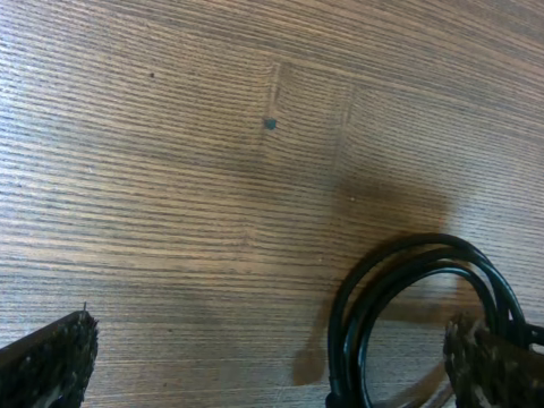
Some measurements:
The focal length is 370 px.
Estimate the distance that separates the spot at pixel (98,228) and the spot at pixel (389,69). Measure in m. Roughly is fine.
0.15 m
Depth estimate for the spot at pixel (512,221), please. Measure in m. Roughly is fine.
0.21 m
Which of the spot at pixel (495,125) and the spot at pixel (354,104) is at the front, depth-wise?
the spot at pixel (354,104)
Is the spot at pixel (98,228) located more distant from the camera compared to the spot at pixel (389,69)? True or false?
false
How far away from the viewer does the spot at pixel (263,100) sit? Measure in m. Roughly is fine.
0.16 m
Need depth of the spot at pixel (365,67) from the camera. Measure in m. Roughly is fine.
0.17 m
